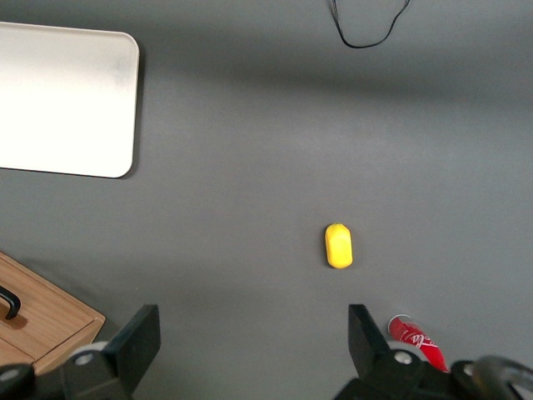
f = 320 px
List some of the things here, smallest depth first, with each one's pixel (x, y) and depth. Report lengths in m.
1. wooden box: [50, 323], 0.538 m
2. yellow block: [337, 237], 0.567 m
3. red soda can: [400, 327], 0.583 m
4. white tray: [67, 96], 0.601 m

